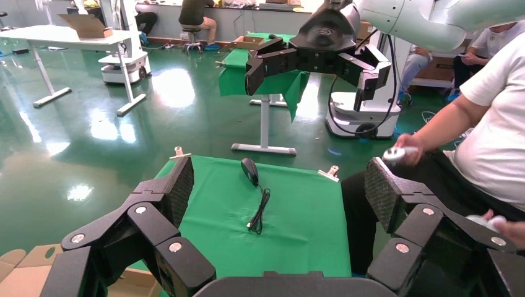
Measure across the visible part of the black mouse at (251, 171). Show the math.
Physical span ≈ 9.9 cm
Edge pixels: (244, 158), (258, 185)
Span in the image = sqrt((258 - 244)^2 + (185 - 158)^2) = 30 px
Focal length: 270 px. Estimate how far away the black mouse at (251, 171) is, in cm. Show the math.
Depth = focal length * physical span / span in the image = 270 * 9.9 / 30 = 89.1 cm
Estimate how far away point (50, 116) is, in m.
3.02
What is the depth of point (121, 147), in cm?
256.3
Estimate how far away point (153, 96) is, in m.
3.58
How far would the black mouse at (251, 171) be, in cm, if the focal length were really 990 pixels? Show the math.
Depth = focal length * physical span / span in the image = 990 * 9.9 / 30 = 326.7 cm
